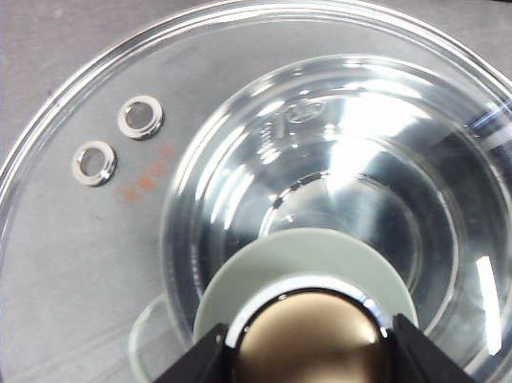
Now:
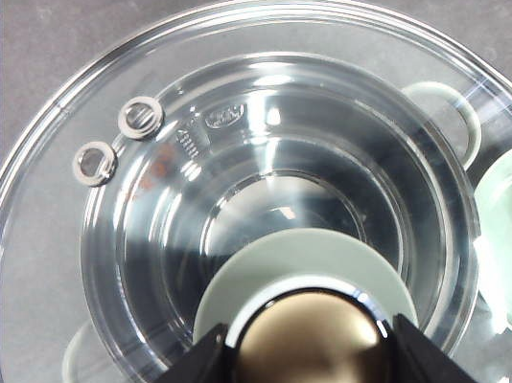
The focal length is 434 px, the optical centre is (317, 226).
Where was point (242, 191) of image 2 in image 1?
[305, 187]
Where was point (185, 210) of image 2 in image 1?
[252, 196]
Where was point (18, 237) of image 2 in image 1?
[78, 200]
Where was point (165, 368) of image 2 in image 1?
hidden
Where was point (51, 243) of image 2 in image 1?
[109, 210]
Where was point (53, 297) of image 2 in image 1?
[105, 262]
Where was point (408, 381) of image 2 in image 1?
on the gripper
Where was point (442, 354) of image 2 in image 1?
on the gripper
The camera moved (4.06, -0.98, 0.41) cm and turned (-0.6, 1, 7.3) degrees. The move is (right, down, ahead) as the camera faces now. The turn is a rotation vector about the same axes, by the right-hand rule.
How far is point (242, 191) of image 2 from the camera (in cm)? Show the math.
Same point in image 1: (305, 187)
Lens distortion: small
With the camera's turn undone = (305, 187) rotated by (0.6, -1, -7.3) degrees = (292, 185)
Disparity in x = 292 - 242 = 50 px
Pixels from centre = 292 - 317 = -25 px
Depth = (focal length * move right - pixels from centre * move ahead) / disparity = (434 * 4.06 - (-25) * 0.41) / 50 = (1762.04 - (-10.25)) / 50 = 1772.29 / 50 = 35.4 cm
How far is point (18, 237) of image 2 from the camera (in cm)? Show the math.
Same point in image 1: (78, 200)
Lens distortion: small
With the camera's turn undone = (78, 200) rotated by (0.6, -1, -7.3) degrees = (66, 227)
Disparity in x = 66 - 18 = 48 px
Pixels from centre = 66 - 317 = -251 px
Depth = (focal length * move right - pixels from centre * move ahead) / disparity = (434 * 4.06 - (-251) * 0.41) / 48 = (1762.04 - (-102.91)) / 48 = 1864.95 / 48 = 38.9 cm
